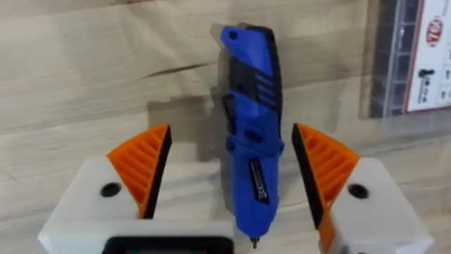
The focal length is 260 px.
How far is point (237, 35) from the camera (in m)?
0.209
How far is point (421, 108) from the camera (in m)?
0.244
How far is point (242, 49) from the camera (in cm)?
20.9
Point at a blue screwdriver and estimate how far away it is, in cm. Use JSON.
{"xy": [252, 98], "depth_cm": 22.0}
